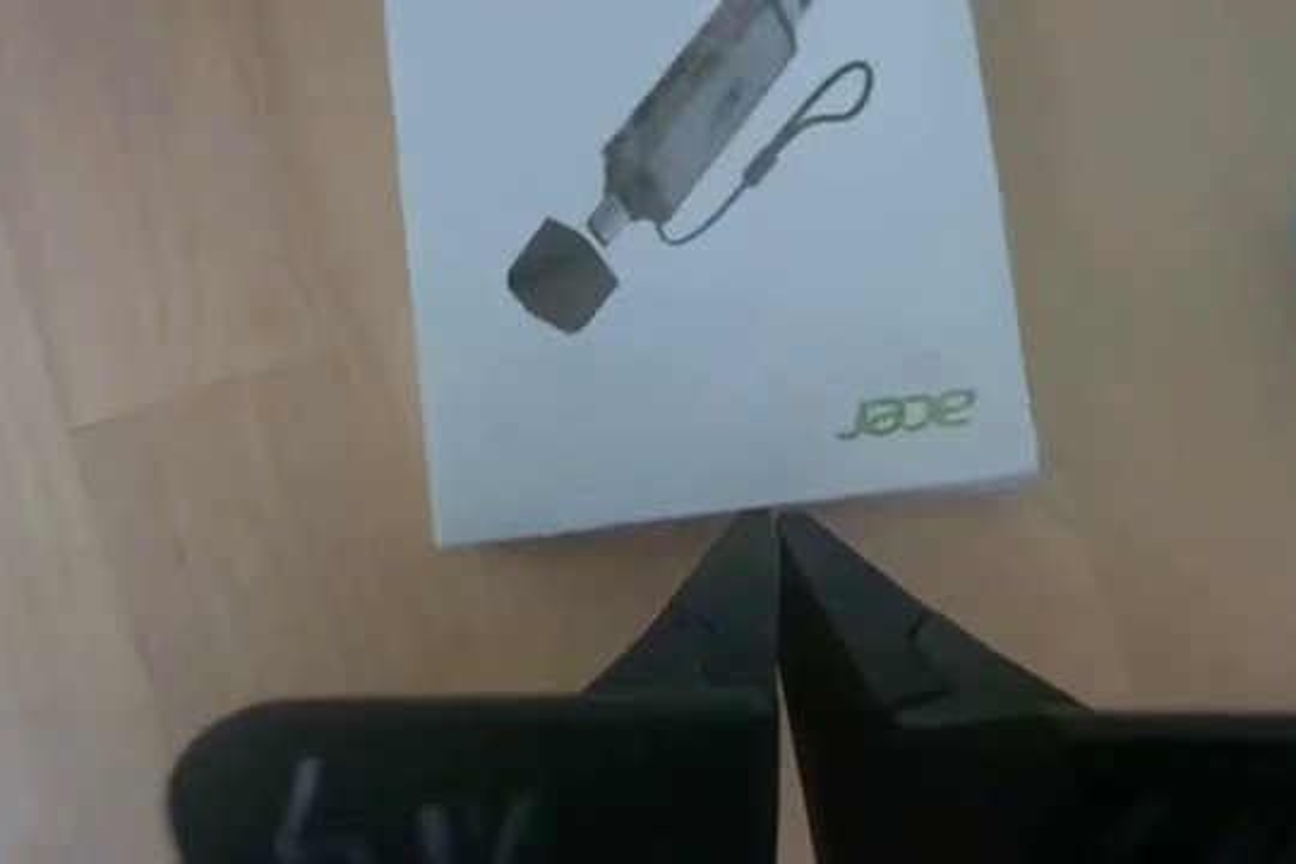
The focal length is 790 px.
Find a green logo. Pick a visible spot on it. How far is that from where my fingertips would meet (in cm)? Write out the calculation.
Where the fingertips would meet: pixel (783, 564), depth ≈ 10.9 cm
Green logo: pixel (889, 416), depth ≈ 10.9 cm
Ahead = object depth − fingertip depth = 10.9 − 10.9 = 0.0 cm
Right of the fingertips ≈ 1.5 cm
Down from the fingertips ≈ -2.1 cm
Straight-line distance = √(ahead² + right² + down²) = √(0.0² + 1.5² + (-2.1)²) = 2.6 cm
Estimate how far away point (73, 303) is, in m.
0.12
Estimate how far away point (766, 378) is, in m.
0.11
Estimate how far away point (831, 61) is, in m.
0.11
